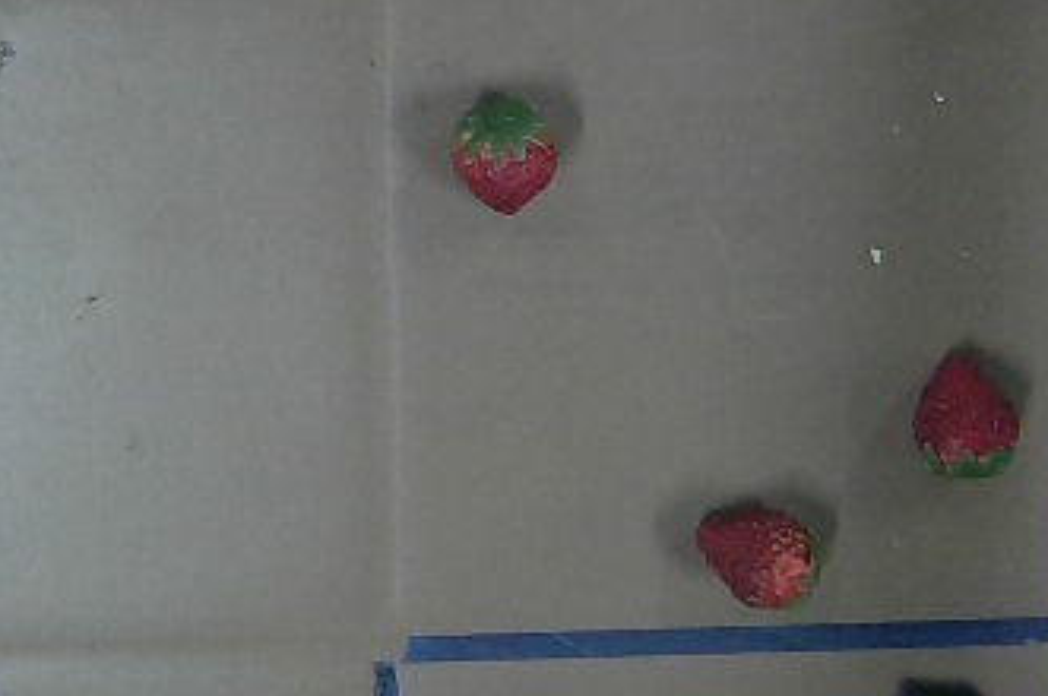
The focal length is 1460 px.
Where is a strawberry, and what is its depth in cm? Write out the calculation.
Location: (505, 159)
Edges: (465, 113), (539, 187)
Size in the image = √((539 - 465)² + (187 - 113)²) = 105 px
Real size ≈ 3.3 cm
Distance from the camera = focal length × real size / size in the image = 1460 × 3.3 / 105 = 45.9 cm
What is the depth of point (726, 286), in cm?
47.6
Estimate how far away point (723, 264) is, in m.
0.474
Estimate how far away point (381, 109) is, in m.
0.463
